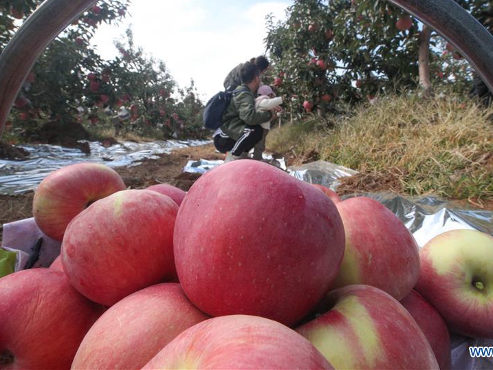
Q: What depth does the camera see the black backpack at? Round it.
A: roughly 362 centimeters
Q: What depth does the camera see the person in background @ <242, 117> at? Round it.
A: roughly 347 centimeters
Q: What depth does the camera see pixel <424, 1> at? Round it.
A: roughly 96 centimeters
Q: What depth does the camera see pixel <240, 299> at? Round it.
A: roughly 90 centimeters
Q: What depth does the camera see pixel <265, 215> at? Round it.
A: roughly 91 centimeters
Q: What depth does the camera see pixel <20, 56> at? Round it.
A: roughly 110 centimeters
Q: What's the distance between the black backpack @ <216, 109> and the person in background @ <242, 117>? Round it.
A: roughly 32 centimeters
Q: Checking: how far is pixel <20, 56> from pixel <265, 215>? Round it.
A: roughly 89 centimeters
